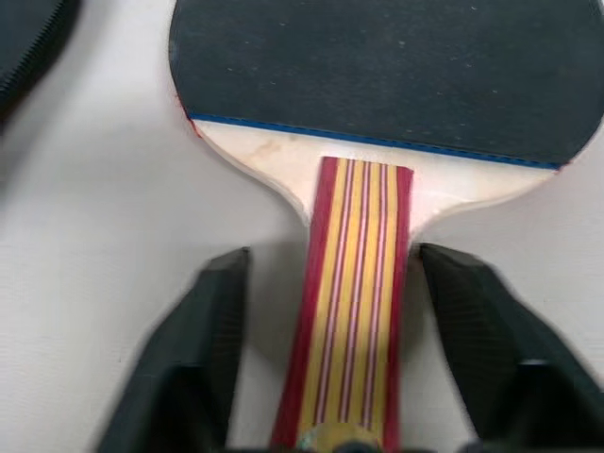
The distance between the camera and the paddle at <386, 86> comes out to 11.6 centimetres.
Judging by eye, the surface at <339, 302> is 8.6 centimetres from the camera.
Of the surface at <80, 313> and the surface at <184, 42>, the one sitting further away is the surface at <184, 42>.
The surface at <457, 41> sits 12.2 centimetres from the camera.
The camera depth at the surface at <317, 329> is 8.4 centimetres.
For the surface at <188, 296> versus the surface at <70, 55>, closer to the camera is the surface at <188, 296>.
